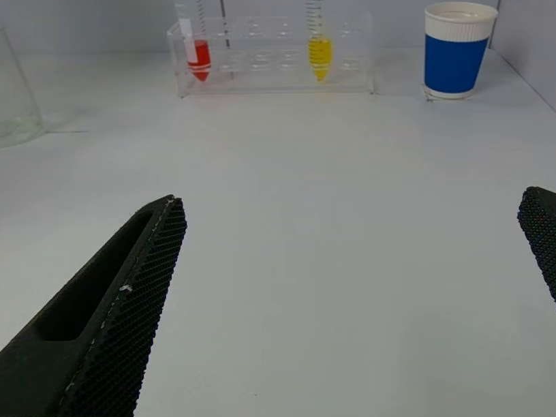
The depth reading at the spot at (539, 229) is 10.9 centimetres.
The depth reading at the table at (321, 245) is 32.1 centimetres.
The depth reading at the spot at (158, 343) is 26.3 centimetres.
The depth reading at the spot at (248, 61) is 60.0 centimetres.
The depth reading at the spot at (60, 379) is 7.2 centimetres.
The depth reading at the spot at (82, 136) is 48.6 centimetres.
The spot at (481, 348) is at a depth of 23.9 centimetres.
